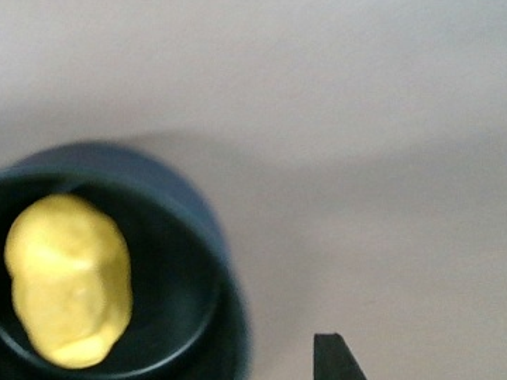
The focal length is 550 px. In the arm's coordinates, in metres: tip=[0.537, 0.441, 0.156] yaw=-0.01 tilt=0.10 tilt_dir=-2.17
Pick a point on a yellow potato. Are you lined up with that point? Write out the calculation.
Yellow potato: pixel (65, 249)
Spot straight below the gripper: (182, 195)
Gap right in the image ≈ -0.058 m
Gap up in the image ≈ -0.015 m
Image right, in the arm's axes = (cos(yaw), sin(yaw)) = (cos(-0.01), sin(-0.01)) = (1.000, -0.010)
Image up, in the arm's axes = (-sin(yaw), cos(yaw)) = (0.010, 1.000)
Move = gap right × image right + gap up × image up = -0.058 × (1.000, -0.010) + (-0.015) × (0.010, 1.000) = (-0.058, -0.014) m
Target = tip + move = (0.537, 0.441) + (-0.058, -0.014) = (0.479, 0.427) m
Length of the move = √((-0.058)² + (-0.014)²) = 0.060 m
Lined up (within 0.02 m)? 0.060 ≥ 0.02, so no
